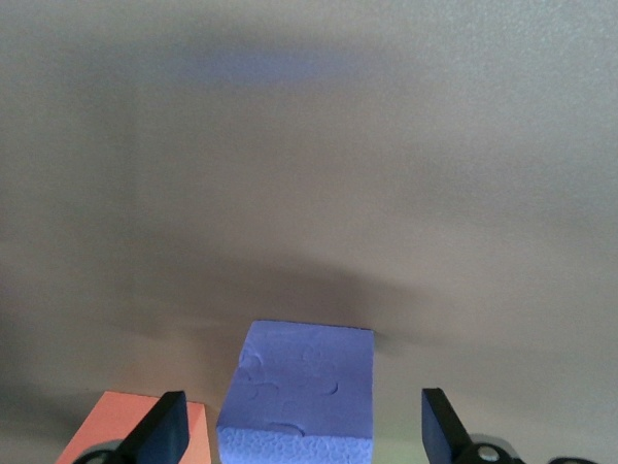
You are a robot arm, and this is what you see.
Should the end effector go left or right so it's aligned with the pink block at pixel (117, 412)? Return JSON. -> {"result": "left"}
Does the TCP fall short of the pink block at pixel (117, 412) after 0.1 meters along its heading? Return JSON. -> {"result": false}
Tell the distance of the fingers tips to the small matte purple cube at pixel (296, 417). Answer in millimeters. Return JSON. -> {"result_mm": 20}
